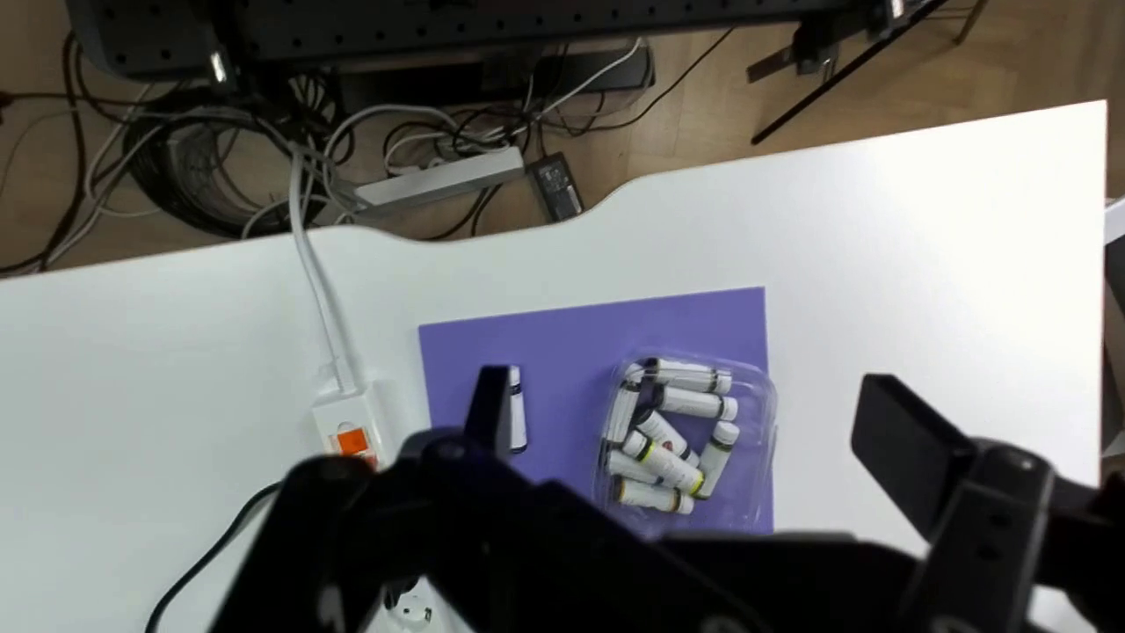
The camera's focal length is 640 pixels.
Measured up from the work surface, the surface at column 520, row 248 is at 0 inches.
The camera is 23 inches above the work surface.
